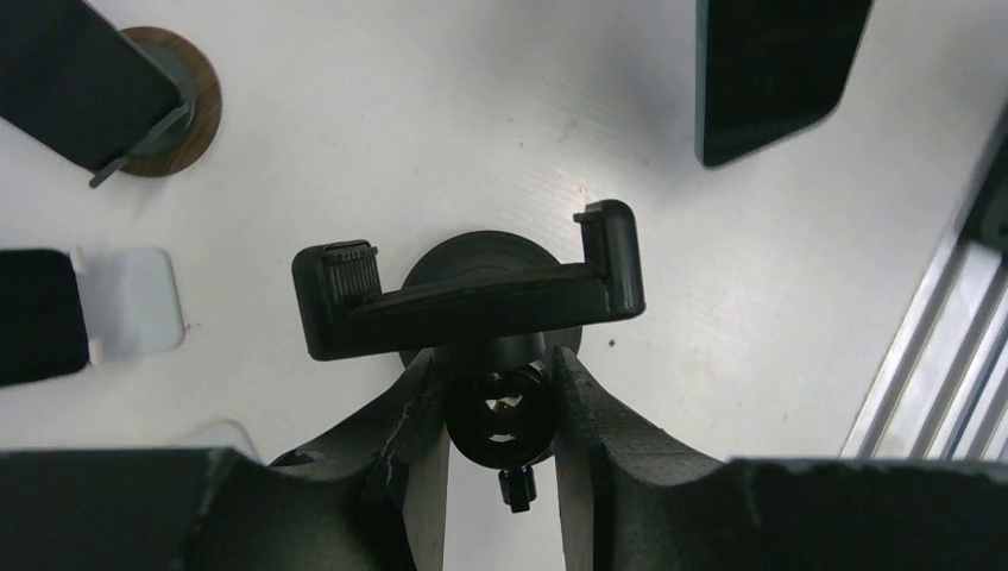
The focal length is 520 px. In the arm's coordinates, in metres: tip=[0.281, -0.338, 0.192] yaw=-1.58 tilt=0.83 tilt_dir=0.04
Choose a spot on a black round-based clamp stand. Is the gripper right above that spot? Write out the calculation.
Black round-based clamp stand: pixel (487, 252)
Where the gripper would land: (505, 354)
Offset right in the picture ~ -0.023 m
Offset up in the picture ~ 0.034 m
Picture right, in the arm's axes = (cos(yaw), sin(yaw)) = (cos(-1.58), sin(-1.58)) = (-0.009, -1.000)
Picture up, in the arm's axes = (-sin(yaw), cos(yaw)) = (1.000, -0.009)
Move = offset right * picture right + offset up * picture up = -0.023 * (-0.009, -1.000) + 0.034 * (1.000, -0.009) = (0.034, 0.023) m
Goal = tip + move = (0.281, -0.338) + (0.034, 0.023) = (0.315, -0.315) m
Length of the move = sqrt(0.034**2 + 0.023**2) = 0.041 m
Lined up (within 0.02 m)? 0.041 >= 0.02, so no
